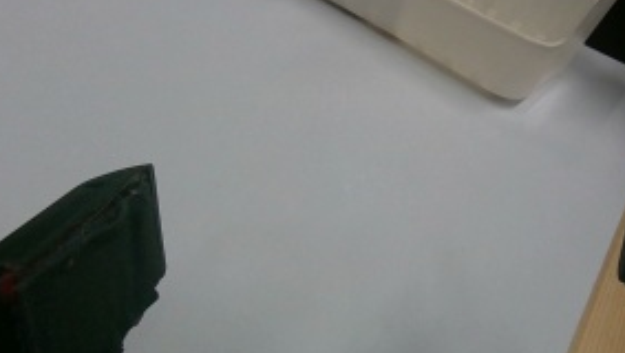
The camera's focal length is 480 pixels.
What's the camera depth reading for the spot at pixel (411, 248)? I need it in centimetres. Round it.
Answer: Approximately 22 cm
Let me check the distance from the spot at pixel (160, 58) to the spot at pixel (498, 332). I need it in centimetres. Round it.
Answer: Approximately 23 cm
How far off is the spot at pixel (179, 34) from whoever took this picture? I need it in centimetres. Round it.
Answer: Approximately 31 cm
